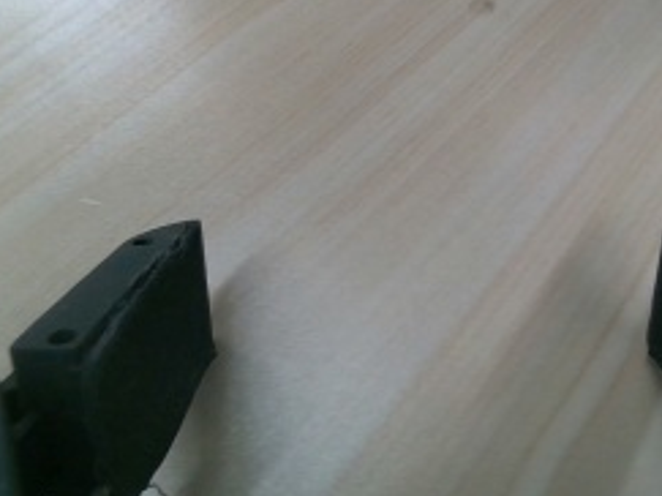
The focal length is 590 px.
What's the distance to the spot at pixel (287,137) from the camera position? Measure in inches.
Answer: Around 5.0 inches.
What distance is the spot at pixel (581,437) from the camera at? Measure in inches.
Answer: Approximately 3.8 inches.
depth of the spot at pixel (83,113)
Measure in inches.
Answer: Depth: 5.2 inches.
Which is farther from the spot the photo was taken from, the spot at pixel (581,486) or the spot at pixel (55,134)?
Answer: The more distant is the spot at pixel (55,134).
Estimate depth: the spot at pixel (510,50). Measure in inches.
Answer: It's about 5.3 inches away.
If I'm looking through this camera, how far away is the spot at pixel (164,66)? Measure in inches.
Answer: 5.4 inches, roughly.
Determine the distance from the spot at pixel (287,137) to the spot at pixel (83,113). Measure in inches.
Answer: Around 1.8 inches.
